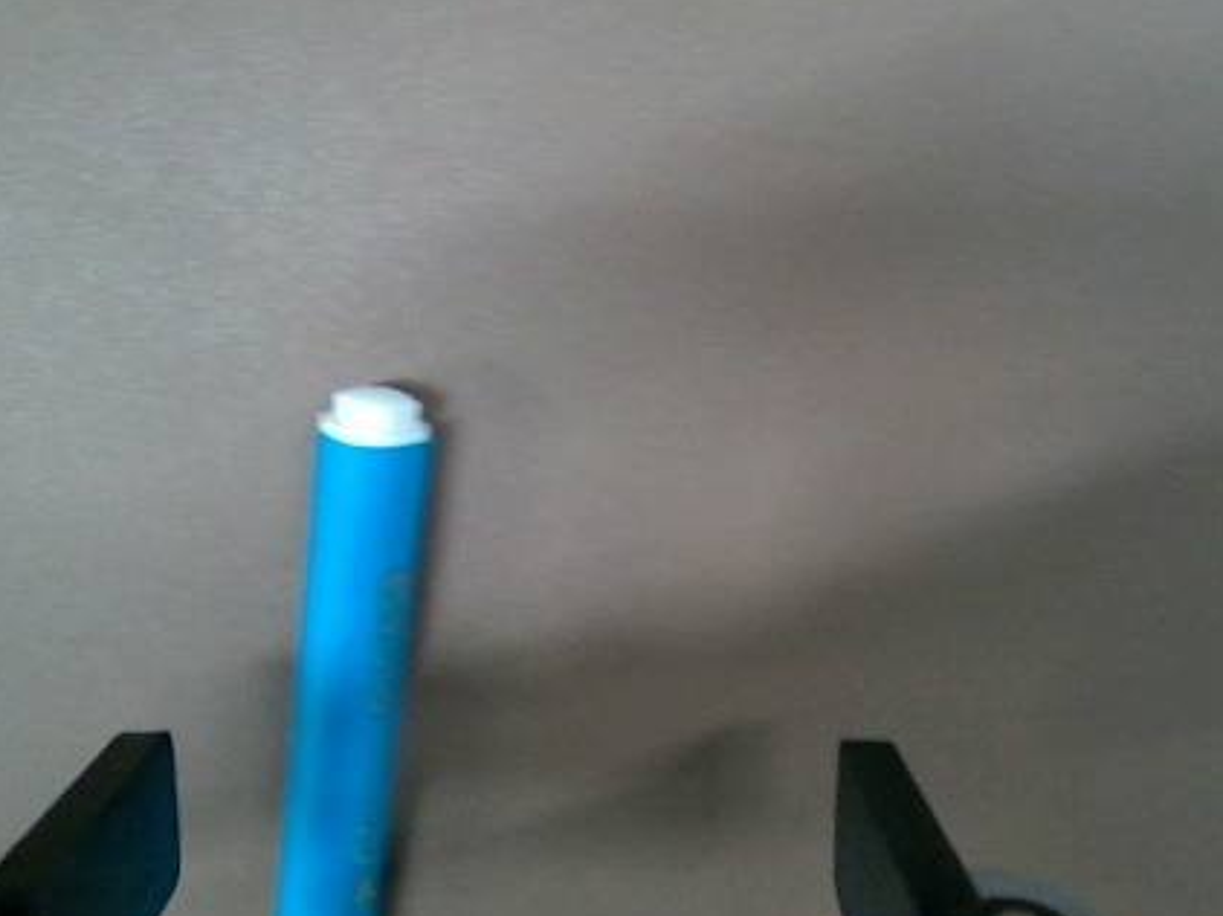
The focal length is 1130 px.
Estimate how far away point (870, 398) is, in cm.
16.3
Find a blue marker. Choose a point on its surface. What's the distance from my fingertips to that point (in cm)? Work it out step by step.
Where the fingertips would meet: pixel (518, 766), depth: about 16.4 cm
Blue marker: pixel (357, 717), depth: about 16.9 cm
Ahead = object depth - fingertip depth = 16.9 - 16.4 = 0.5 cm
Right of the fingertips: about -2.5 cm
Down from the fingertips: about -0.5 cm
Total distance = sqrt(ahead^2 + right^2 + down^2) = sqrt(0.5^2 + (-2.5)^2 + (-0.5)^2) = 2.6 cm
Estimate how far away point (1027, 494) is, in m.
0.16
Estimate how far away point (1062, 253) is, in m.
0.16
